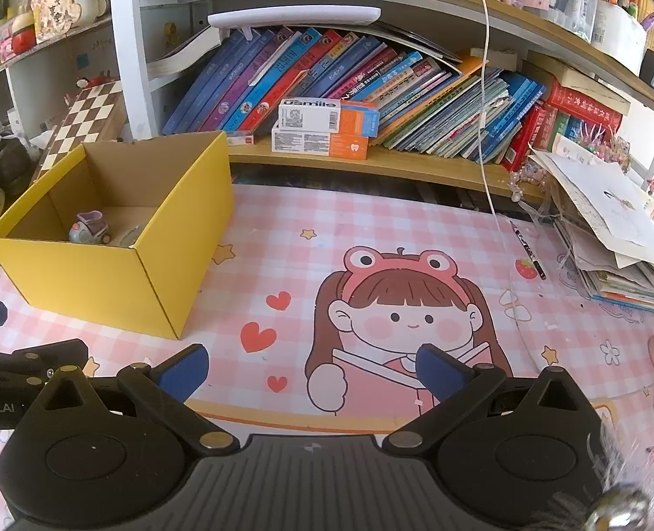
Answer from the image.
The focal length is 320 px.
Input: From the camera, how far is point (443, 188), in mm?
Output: 639
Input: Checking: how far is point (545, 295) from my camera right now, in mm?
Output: 357
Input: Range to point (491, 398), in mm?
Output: 72
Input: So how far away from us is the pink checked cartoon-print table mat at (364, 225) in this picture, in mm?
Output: 424
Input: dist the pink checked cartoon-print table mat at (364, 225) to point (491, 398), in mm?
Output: 363
